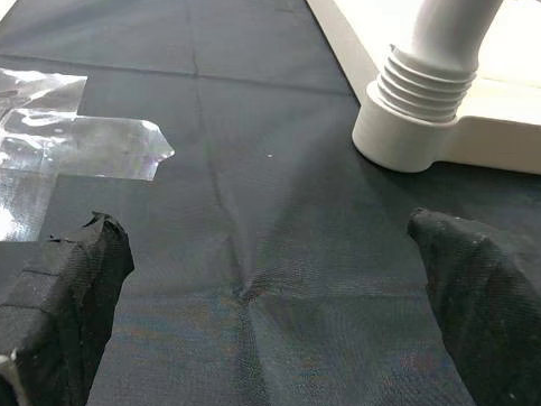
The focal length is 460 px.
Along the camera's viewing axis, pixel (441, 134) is 25.0 centimetres out.
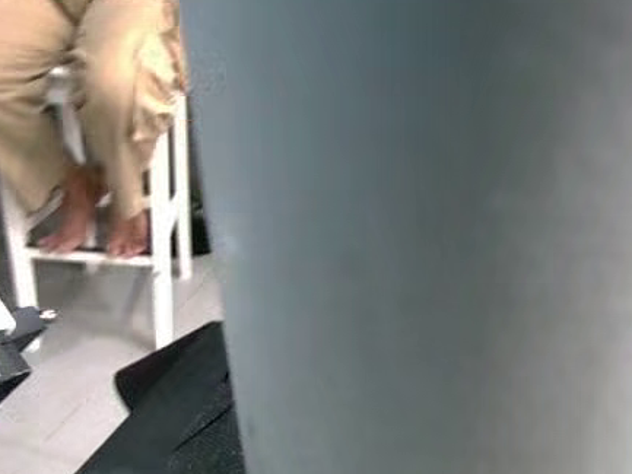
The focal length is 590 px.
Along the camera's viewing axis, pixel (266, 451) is 7.1 centimetres out.
